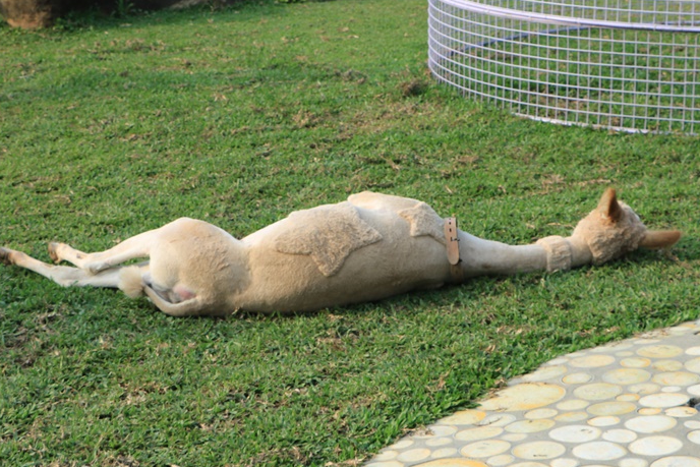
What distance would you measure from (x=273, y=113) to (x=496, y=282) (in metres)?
3.43

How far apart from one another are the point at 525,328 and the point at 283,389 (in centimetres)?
103

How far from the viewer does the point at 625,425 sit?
328 centimetres

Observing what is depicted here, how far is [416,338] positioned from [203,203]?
6.87ft

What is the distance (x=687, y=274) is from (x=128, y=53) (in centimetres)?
671

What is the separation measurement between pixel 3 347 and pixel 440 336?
1.70 m

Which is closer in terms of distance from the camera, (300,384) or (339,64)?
(300,384)

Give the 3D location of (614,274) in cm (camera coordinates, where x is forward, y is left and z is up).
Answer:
(464, -116, -18)

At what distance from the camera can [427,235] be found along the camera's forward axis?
443cm

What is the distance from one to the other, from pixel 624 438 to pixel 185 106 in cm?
541

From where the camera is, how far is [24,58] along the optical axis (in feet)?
32.4

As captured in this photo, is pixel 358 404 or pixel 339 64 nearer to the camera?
pixel 358 404

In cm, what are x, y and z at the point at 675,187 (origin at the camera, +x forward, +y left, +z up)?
(578, -178, 25)

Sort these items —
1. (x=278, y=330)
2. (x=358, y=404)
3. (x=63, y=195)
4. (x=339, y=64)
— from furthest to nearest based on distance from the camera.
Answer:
(x=339, y=64)
(x=63, y=195)
(x=278, y=330)
(x=358, y=404)

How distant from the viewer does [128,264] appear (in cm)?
475

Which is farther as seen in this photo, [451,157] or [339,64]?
[339,64]

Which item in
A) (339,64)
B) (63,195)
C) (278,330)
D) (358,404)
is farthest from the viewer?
(339,64)

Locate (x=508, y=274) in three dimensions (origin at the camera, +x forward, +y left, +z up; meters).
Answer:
(4.66, -0.70, -0.18)

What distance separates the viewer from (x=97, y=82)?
344 inches

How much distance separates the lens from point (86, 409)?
3585 mm

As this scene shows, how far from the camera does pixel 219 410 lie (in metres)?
3.56

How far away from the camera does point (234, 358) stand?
3.96 meters

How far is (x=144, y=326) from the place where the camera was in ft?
14.1
